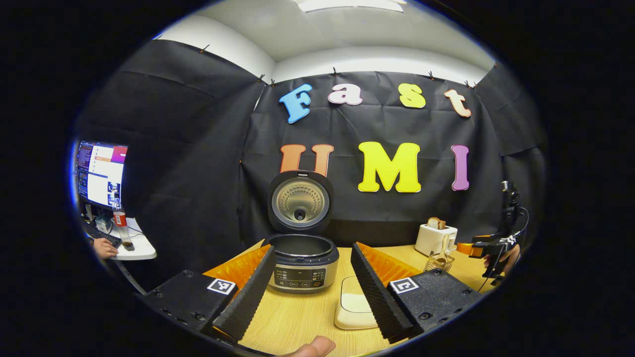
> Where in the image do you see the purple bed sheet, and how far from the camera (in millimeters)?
No purple bed sheet in view, so I can't say.
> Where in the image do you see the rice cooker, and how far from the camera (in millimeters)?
x=302, y=262, 315 millimeters
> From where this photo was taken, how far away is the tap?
I don't see the tap anywhere in the frame.
